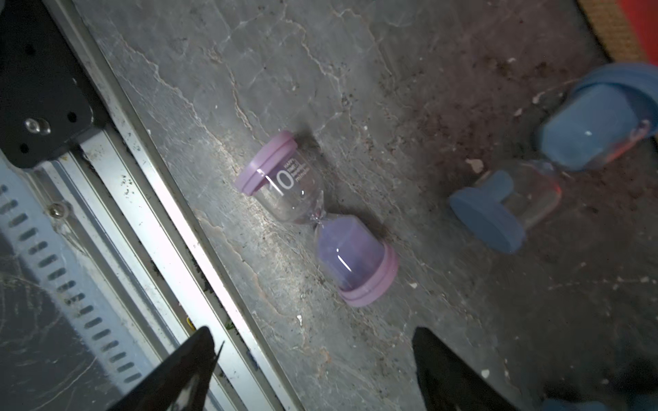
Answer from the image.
(1) Am I right that the surface at x=366, y=281 is closer to the camera than the surface at x=341, y=372, or not?
Solution: yes
(2) In three-dimensional space, how far apart are the surface at x=366, y=281 and the surface at x=341, y=372? No need to be exact.
Solution: 4 inches
(3) Report the depth value at the surface at x=321, y=96. No need to be exact.
Solution: 6 inches
(4) how far apart the surface at x=508, y=28 and the surface at x=533, y=235
No need to be exact.
Solution: 5 inches
(5) I'd like the distance from the camera to the surface at x=508, y=28. No need to be exact.
Solution: 5 inches
(6) The surface at x=560, y=42 closer than the surface at x=533, y=235?
Solution: yes
